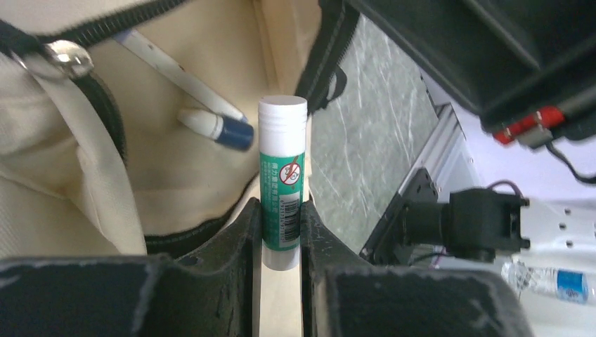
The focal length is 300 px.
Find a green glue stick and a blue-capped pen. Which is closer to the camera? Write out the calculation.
Green glue stick: at (283, 189), depth ≈ 12.5 cm
Blue-capped pen: at (211, 121), depth ≈ 21.1 cm
Compare the depths: 12.5 < 21.1
Answer: green glue stick
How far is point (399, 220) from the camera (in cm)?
44.0
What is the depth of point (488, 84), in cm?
10.7
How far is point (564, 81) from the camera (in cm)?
9.3
